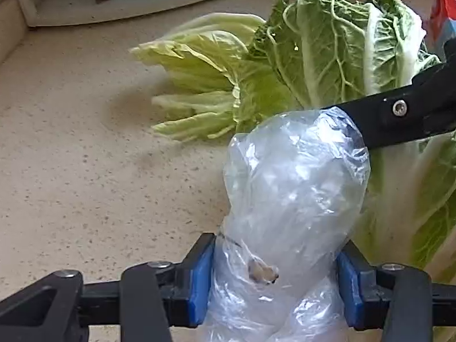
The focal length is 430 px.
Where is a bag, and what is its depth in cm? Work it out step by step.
Position in the image: (296, 183)
Endpoints: (221, 228), (343, 244)
Size in pixels = sqrt((343 - 221)^2 + (244 - 228)^2) = 123 px
True size: about 3.8 cm
Depth = focal length * true size / size in pixels = 430 * 3.8 / 123 = 13.3 cm
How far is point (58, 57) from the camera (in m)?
0.322
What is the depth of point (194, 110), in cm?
27.2
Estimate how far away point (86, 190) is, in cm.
23.7
